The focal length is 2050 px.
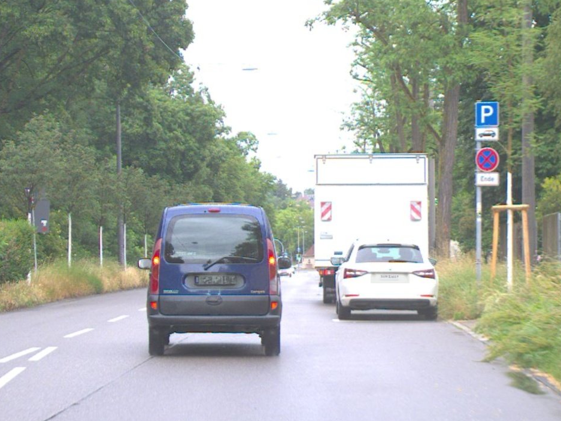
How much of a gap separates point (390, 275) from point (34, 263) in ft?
47.9

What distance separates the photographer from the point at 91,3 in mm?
73543

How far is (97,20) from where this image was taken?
244 feet

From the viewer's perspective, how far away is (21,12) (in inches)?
3052

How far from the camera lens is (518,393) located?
1953 centimetres

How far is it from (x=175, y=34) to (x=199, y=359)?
5541 cm

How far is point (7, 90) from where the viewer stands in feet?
262

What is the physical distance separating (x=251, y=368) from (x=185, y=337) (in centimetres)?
114

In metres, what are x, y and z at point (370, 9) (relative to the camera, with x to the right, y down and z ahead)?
(2.47, -5.44, 56.20)

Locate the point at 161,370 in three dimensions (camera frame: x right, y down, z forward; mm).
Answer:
(-1264, 1692, 21753)

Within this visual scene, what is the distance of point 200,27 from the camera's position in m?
79.3

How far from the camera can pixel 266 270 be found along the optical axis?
938 inches

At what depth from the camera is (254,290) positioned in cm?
2376

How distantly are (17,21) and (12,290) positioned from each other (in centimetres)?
3339

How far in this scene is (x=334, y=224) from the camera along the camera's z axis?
1808 inches

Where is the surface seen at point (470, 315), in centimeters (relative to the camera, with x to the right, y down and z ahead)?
(334, 184, 3606)

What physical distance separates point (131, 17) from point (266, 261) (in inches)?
2045
